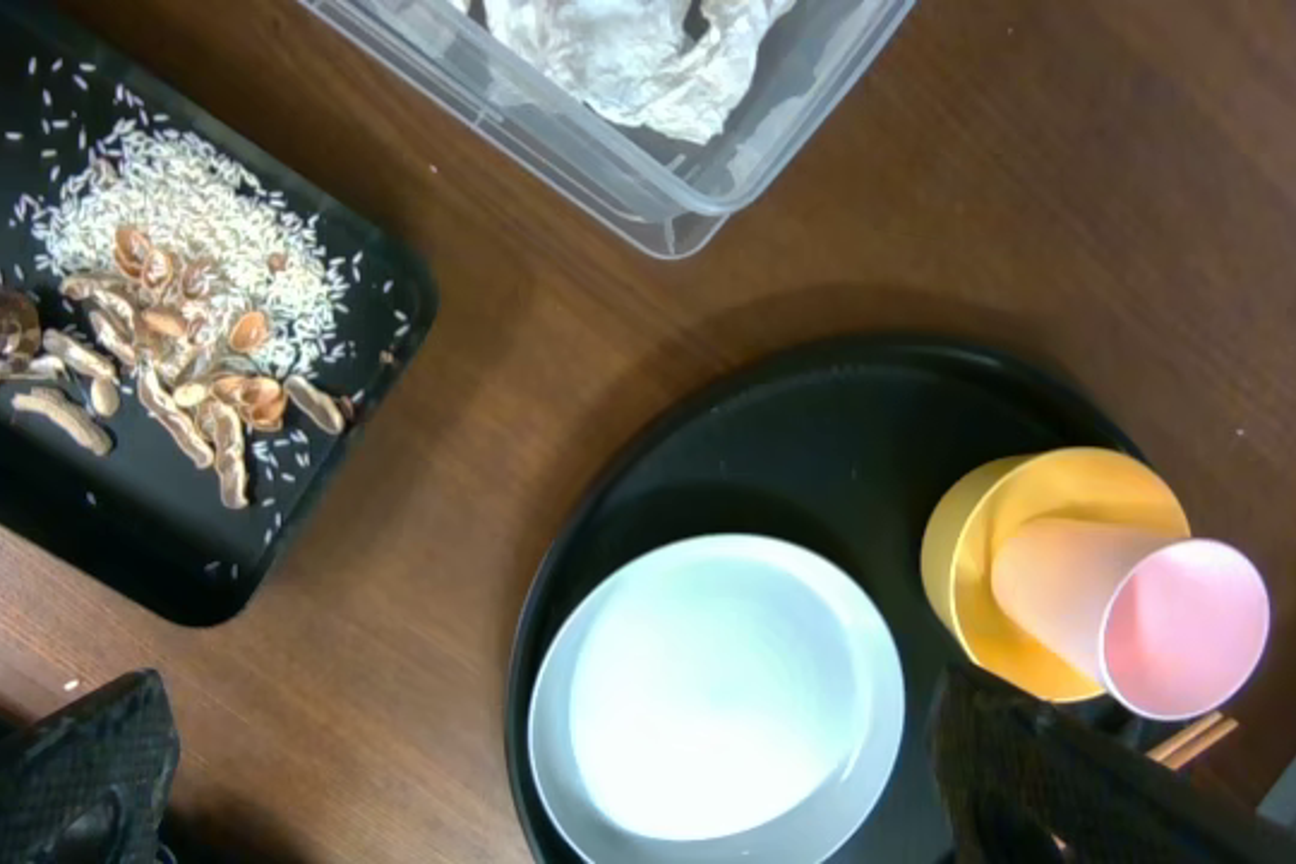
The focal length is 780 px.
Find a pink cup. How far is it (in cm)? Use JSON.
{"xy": [1141, 603], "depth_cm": 31.6}
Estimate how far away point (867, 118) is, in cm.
37.5
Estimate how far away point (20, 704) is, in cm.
35.7
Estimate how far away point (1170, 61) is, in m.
0.389
